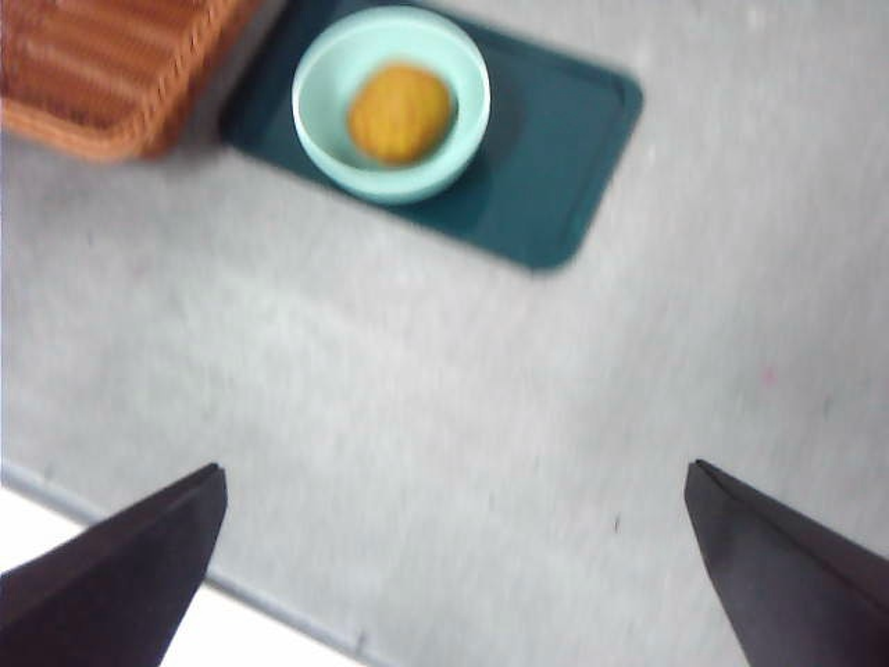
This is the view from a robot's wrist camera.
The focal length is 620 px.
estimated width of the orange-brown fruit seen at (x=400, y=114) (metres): 0.06
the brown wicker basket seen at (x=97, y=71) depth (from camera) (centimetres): 45
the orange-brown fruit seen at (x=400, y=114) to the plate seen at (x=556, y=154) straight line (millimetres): 111
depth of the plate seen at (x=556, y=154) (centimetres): 43
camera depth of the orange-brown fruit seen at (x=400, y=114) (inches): 15
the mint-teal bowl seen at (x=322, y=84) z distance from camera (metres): 0.40
